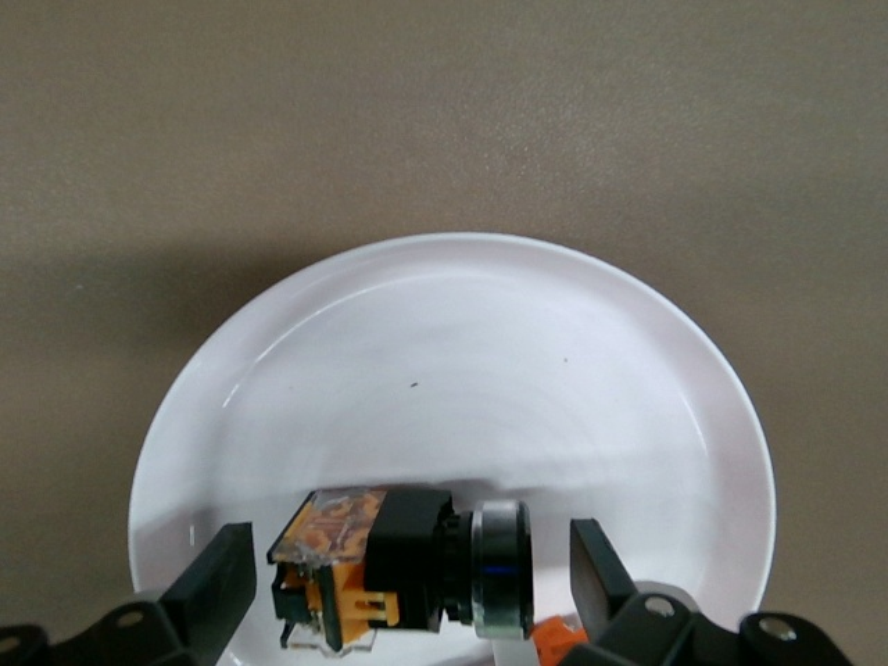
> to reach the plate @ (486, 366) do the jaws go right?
Yes.
